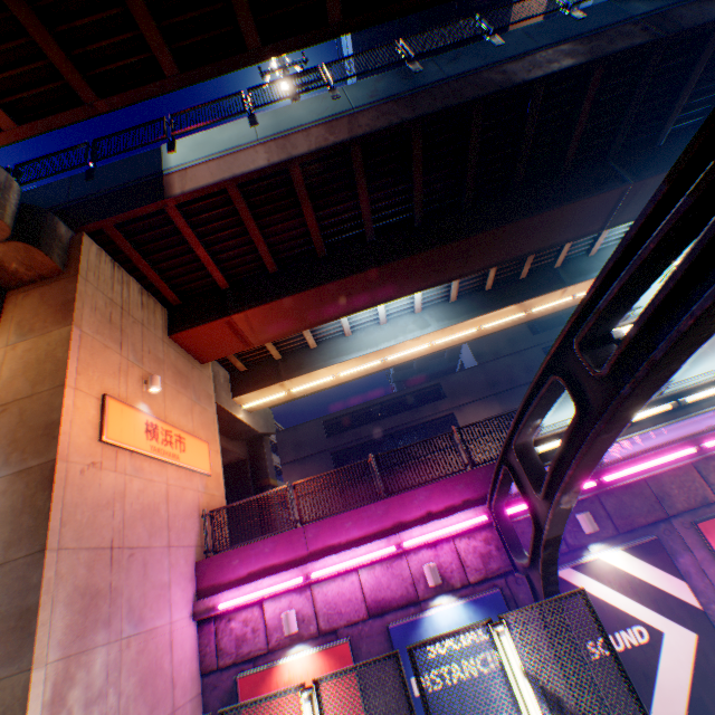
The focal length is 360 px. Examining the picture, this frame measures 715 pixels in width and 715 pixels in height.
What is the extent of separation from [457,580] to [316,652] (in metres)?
3.51

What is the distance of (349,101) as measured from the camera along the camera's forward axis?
10273 mm

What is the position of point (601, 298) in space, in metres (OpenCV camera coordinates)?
(1.79, -0.43, 2.62)

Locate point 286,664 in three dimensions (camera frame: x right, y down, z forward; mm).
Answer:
(-1565, 6765, 7887)

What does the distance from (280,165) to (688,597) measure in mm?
13643

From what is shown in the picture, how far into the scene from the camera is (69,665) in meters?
5.43

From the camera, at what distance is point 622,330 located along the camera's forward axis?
2.92 meters

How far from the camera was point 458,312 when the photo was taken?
55.4 ft

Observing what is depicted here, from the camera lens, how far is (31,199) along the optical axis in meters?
10.3

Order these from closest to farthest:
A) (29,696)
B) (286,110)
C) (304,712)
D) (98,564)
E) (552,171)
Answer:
1. (304,712)
2. (29,696)
3. (98,564)
4. (286,110)
5. (552,171)

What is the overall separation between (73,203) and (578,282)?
63.8ft

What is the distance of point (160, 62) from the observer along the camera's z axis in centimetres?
709

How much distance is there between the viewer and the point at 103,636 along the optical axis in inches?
241

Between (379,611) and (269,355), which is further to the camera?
(269,355)

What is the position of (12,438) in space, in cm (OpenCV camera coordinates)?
(-646, 152, 670)

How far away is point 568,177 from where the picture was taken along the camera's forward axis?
12.4 m

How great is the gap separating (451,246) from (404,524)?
28.5ft

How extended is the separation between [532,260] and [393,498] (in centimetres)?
1318

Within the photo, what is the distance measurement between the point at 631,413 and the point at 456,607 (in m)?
7.12

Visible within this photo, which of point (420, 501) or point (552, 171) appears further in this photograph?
point (552, 171)

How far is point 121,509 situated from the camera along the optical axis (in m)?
7.40

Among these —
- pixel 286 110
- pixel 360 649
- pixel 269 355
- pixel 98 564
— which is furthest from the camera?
pixel 269 355

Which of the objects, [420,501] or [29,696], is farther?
[420,501]
